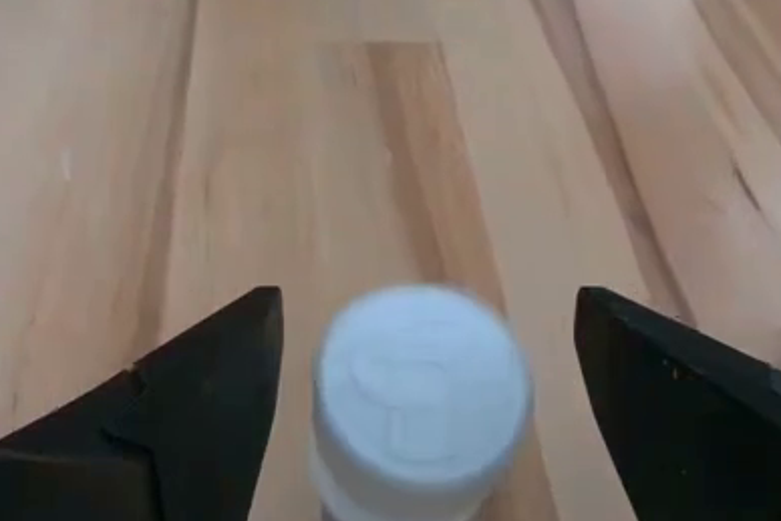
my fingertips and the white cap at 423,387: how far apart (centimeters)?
1.6

